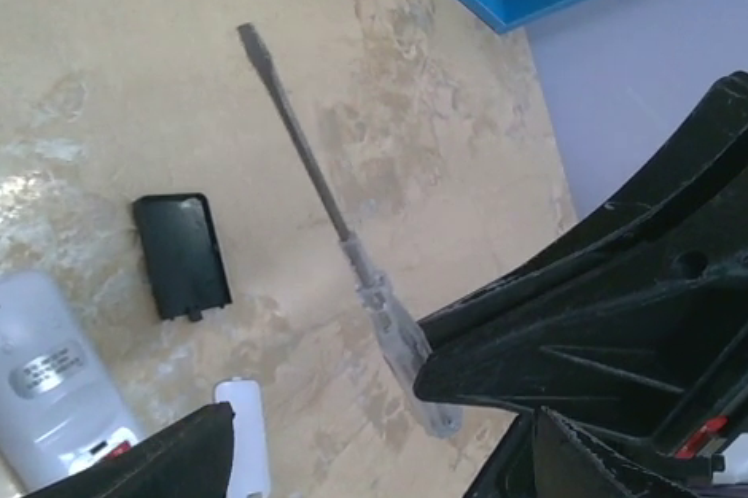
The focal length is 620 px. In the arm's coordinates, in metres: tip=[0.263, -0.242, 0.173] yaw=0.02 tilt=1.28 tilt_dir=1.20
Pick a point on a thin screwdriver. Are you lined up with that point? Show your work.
Thin screwdriver: at (401, 341)
Where the gripper would land, going straight down: (94, 439)
Error right in the picture ≈ 0.014 m
Error up in the picture ≈ 0.023 m
Picture right, in the arm's axes = (cos(yaw), sin(yaw)) = (cos(0.02), sin(0.02)) = (1.000, 0.020)
Picture up, in the arm's axes = (-sin(yaw), cos(yaw)) = (-0.020, 1.000)
Move = error right · picture right + error up · picture up = 0.014 · (1.000, 0.020) + 0.023 · (-0.020, 1.000) = (0.014, 0.023) m
Goal = tip + move = (0.263, -0.242) + (0.014, 0.023) = (0.277, -0.219) m
Distance to move = √(0.014² + 0.023²) = 0.027 m
Lined up (within 0.02 m)? 0.027 ≥ 0.02, so no
